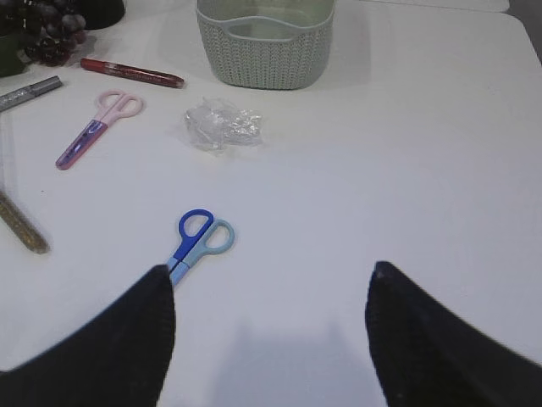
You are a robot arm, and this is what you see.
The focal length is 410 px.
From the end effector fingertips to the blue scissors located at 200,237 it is 26.2 centimetres.
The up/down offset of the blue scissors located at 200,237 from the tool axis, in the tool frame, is 12.3 centimetres down.
